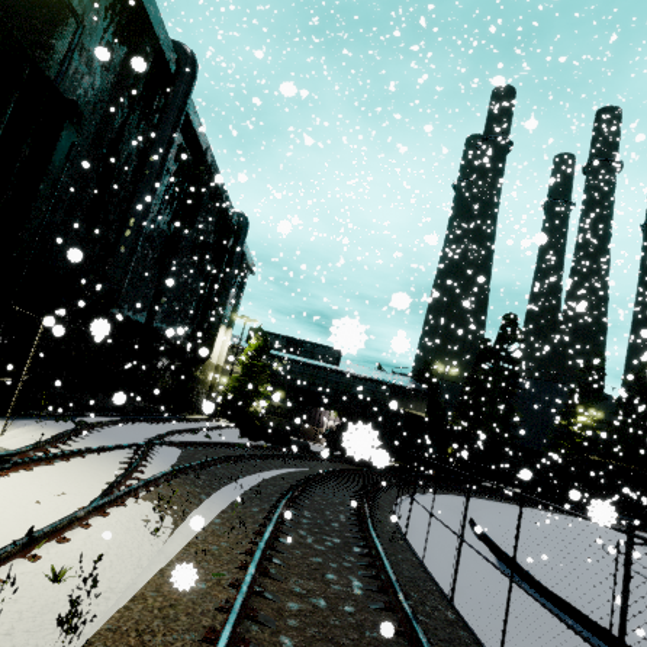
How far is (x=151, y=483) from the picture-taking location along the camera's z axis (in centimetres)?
985

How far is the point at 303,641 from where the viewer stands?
16.4 ft

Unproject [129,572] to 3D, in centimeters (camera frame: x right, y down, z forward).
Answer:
(-238, 302, 566)

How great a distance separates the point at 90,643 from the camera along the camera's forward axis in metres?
4.11

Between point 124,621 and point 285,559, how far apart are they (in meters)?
3.34

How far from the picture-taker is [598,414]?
49.2 m

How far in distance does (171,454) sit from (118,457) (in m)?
3.24

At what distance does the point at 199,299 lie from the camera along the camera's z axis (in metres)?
34.5

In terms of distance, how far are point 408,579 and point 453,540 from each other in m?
6.46

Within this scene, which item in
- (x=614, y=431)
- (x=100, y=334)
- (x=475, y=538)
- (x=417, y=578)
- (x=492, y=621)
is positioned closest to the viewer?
(x=100, y=334)

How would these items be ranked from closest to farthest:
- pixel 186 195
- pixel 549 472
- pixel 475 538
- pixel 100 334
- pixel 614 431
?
pixel 100 334 → pixel 475 538 → pixel 186 195 → pixel 549 472 → pixel 614 431

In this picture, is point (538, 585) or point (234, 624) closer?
point (234, 624)

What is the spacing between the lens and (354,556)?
8807 mm

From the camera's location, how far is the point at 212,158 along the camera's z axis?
27136 millimetres

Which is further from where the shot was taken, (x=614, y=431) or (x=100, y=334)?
(x=614, y=431)

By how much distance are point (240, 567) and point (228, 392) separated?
38053 millimetres

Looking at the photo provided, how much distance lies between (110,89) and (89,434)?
1273 centimetres

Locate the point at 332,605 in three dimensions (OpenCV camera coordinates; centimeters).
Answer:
(10, 367, 619)

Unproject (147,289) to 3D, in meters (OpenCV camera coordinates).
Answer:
(-9.68, -1.91, 24.88)

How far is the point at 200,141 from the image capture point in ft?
80.9

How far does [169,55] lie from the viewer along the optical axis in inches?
743

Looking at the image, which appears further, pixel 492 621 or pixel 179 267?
pixel 179 267

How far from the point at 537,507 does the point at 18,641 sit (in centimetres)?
3855
